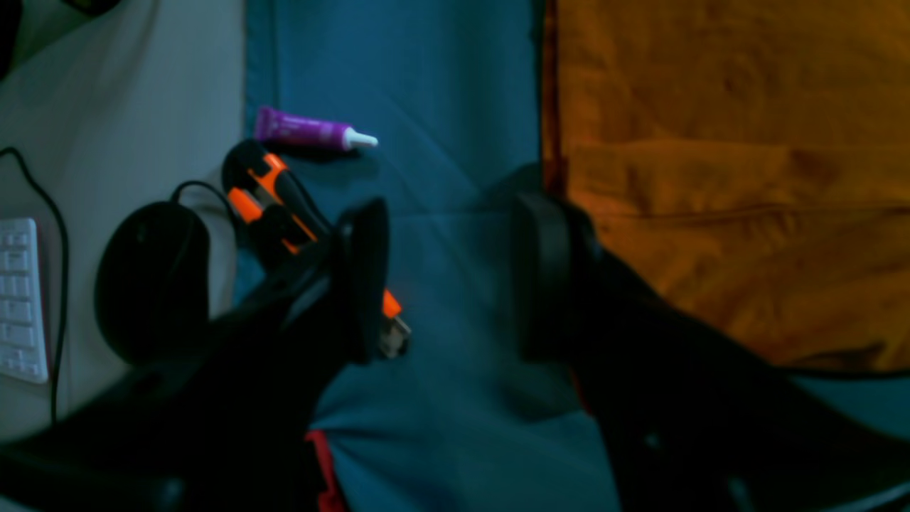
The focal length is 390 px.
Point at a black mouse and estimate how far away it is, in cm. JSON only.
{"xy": [149, 277], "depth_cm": 23.6}
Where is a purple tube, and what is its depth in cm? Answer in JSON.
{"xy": [305, 131], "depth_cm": 22.8}
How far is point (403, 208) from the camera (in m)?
0.226
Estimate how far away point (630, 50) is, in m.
0.202
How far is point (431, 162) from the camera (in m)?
0.224
